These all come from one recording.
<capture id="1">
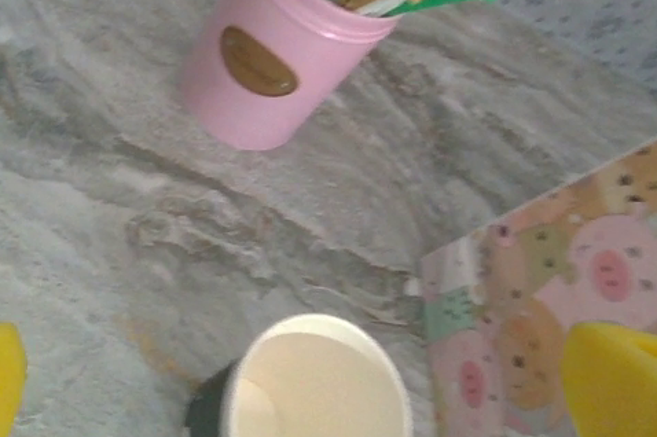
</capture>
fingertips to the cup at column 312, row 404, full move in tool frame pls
13 mm right, then 181 mm down, then 137 mm forward
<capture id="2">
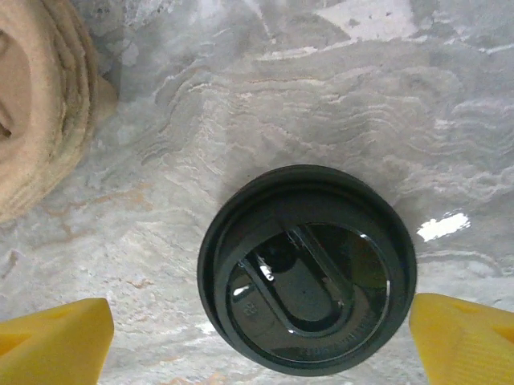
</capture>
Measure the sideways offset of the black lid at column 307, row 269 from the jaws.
17 mm right
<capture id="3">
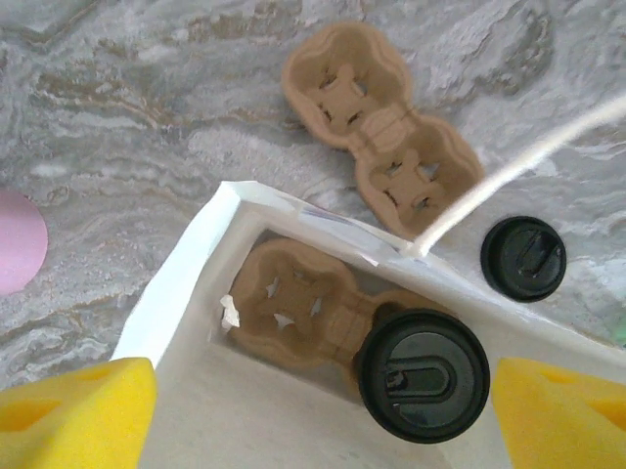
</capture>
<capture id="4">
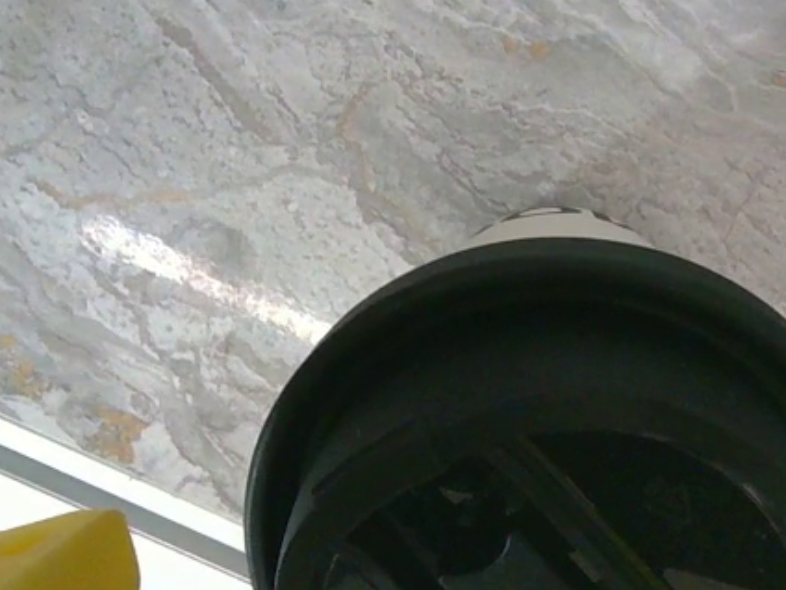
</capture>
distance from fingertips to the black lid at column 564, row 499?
approx. 13 mm
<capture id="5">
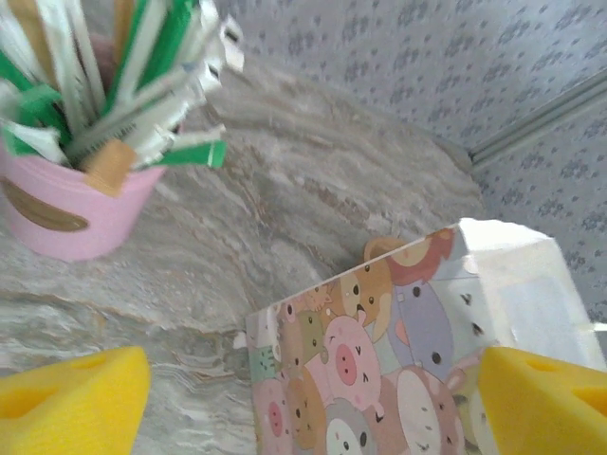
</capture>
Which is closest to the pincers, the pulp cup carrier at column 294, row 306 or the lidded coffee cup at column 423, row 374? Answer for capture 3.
the lidded coffee cup
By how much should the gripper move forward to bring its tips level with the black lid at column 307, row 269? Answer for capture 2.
approx. 23 mm
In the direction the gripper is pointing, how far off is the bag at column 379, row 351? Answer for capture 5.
approx. 107 mm
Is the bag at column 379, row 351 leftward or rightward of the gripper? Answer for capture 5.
right
